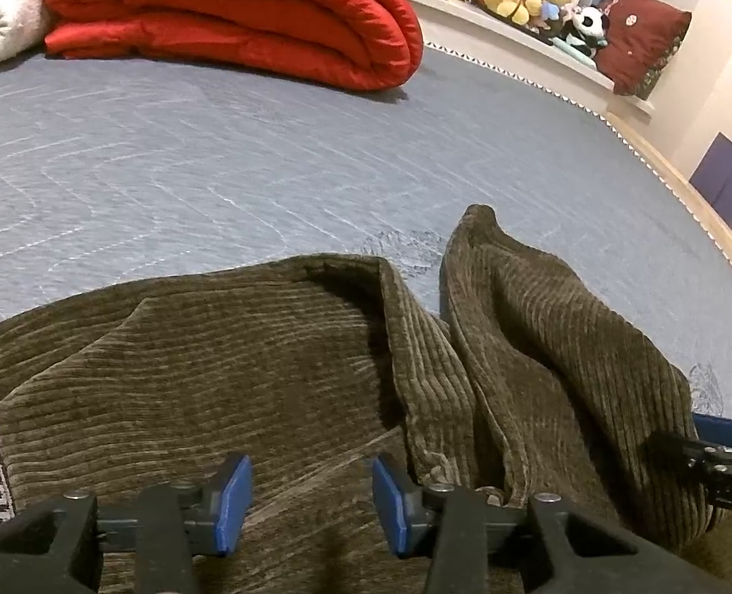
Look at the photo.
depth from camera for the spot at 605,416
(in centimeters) 28.3 cm
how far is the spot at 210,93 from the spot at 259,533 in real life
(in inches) 22.3 in
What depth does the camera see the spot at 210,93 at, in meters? 0.583 m
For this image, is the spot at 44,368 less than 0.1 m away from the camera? no
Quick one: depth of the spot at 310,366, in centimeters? 29.5 cm
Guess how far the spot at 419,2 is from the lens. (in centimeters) 108.8 cm
